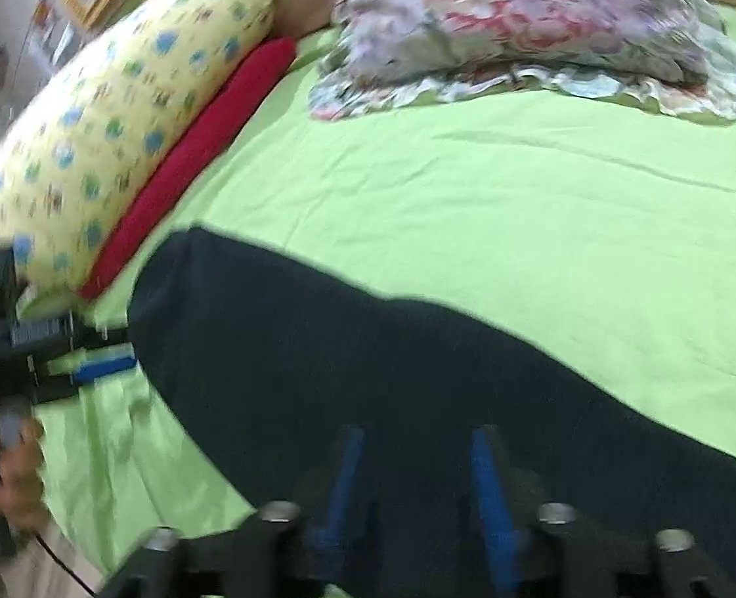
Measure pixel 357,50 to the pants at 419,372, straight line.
Close to 379 mm.
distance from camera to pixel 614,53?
It's roughly 245 mm from the lens.
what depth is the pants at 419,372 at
It's 181 mm away.
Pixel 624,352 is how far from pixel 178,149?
Roughly 535 mm.
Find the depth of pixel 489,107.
Its depth is about 313 mm.
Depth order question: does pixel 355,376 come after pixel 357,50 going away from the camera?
Nope.
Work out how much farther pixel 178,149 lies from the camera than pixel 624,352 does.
I'd say 297 mm.
